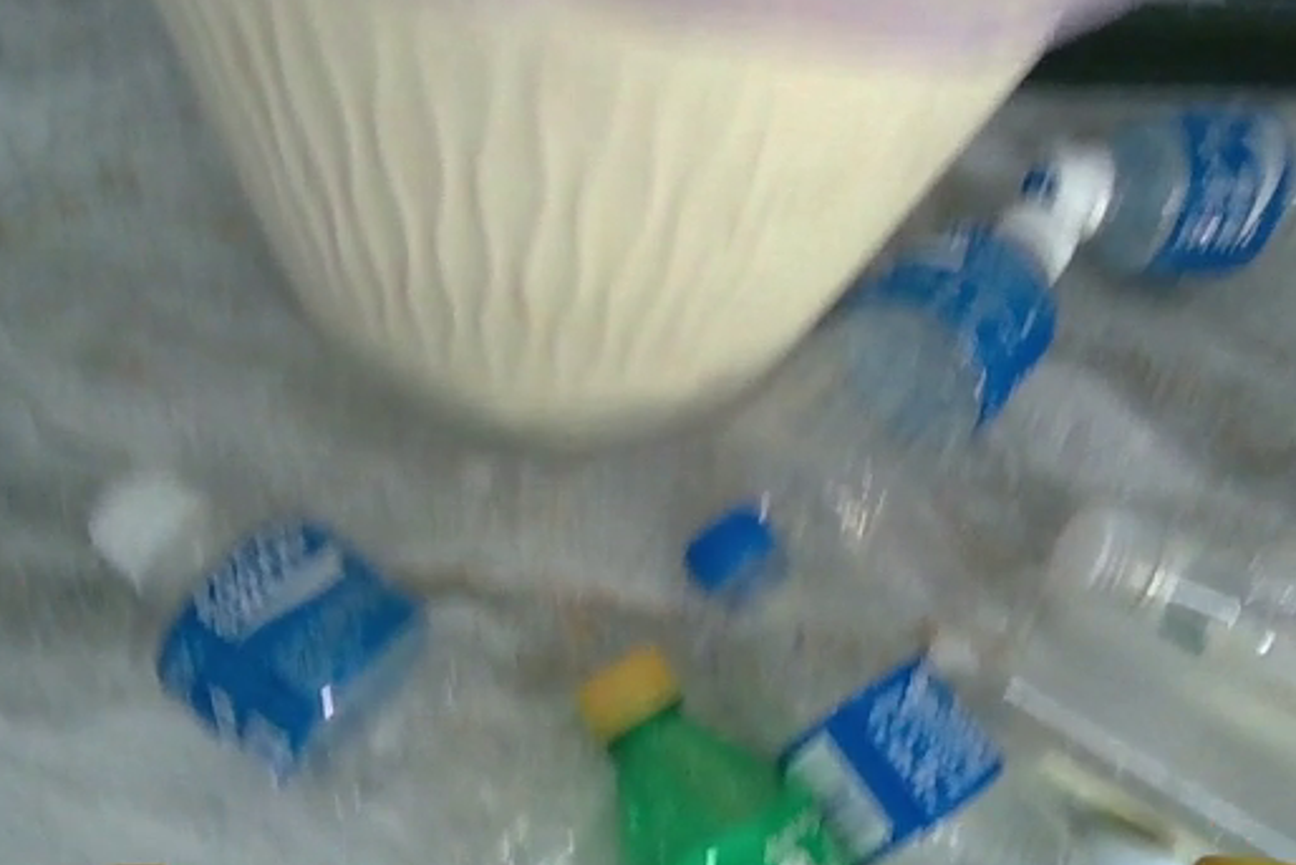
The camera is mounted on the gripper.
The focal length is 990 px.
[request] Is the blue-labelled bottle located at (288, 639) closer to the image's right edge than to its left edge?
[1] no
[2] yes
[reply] 1
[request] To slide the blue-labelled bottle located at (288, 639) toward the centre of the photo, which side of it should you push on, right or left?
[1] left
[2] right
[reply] 1
